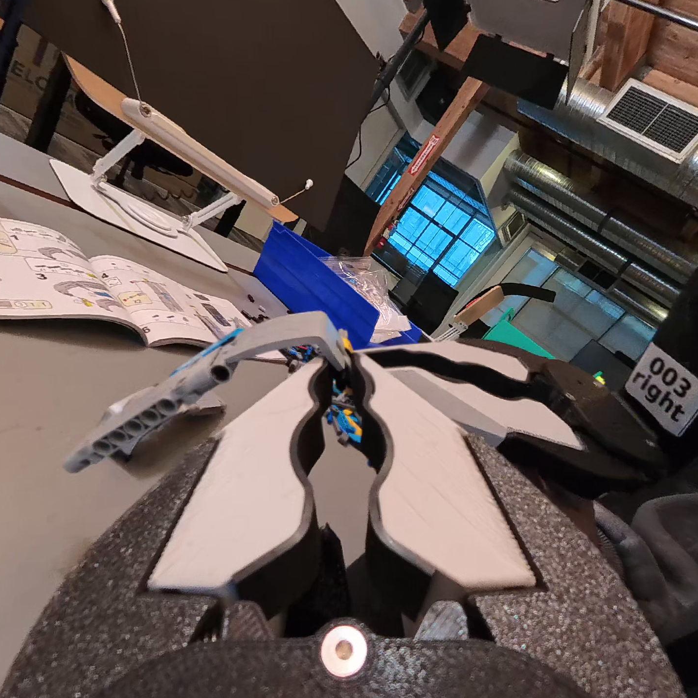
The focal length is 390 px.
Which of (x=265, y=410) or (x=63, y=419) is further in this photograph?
(x=63, y=419)

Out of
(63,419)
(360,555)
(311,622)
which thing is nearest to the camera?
(311,622)

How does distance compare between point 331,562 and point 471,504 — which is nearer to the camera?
point 471,504

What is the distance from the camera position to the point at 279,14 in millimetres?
563

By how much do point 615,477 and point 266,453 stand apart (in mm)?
145

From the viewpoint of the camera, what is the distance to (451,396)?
0.502 ft

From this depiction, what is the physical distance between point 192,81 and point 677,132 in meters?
3.71

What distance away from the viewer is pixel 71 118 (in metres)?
3.09

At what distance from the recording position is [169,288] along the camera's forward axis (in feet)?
1.40

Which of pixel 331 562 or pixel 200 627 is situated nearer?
pixel 200 627

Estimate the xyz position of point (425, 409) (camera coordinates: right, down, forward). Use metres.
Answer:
(0.020, 0.017, 0.102)

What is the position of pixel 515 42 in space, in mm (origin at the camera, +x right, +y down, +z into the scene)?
(339, -611, 892)

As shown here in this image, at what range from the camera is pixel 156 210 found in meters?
0.68

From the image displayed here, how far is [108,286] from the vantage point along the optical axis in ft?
1.20

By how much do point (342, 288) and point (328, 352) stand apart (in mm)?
534

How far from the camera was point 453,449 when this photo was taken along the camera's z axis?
88mm

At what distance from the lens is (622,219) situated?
4.75 metres

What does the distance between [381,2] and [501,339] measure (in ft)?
15.25

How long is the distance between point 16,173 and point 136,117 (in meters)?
0.15

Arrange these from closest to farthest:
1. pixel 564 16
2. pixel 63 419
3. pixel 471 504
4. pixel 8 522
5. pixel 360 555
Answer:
pixel 471 504 < pixel 8 522 < pixel 63 419 < pixel 360 555 < pixel 564 16

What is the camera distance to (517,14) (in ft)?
2.65

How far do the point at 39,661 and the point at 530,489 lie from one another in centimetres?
8.5

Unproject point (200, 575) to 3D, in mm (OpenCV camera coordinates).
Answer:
(-24, 38, 60)
